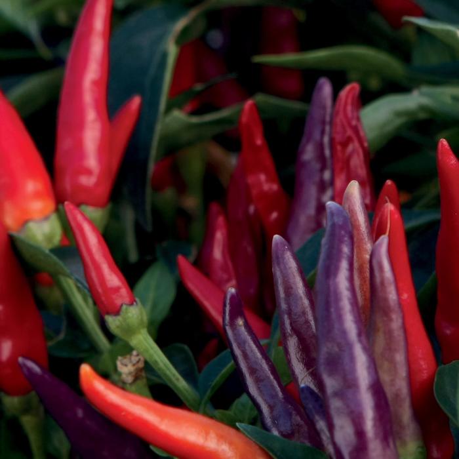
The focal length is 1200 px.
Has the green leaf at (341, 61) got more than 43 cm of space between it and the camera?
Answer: no
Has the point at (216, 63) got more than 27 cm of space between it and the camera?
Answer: yes
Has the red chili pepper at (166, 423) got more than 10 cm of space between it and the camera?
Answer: yes
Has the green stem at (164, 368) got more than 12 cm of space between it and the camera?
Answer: yes
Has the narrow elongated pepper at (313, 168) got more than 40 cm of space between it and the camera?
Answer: no
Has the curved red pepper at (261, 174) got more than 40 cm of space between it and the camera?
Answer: no
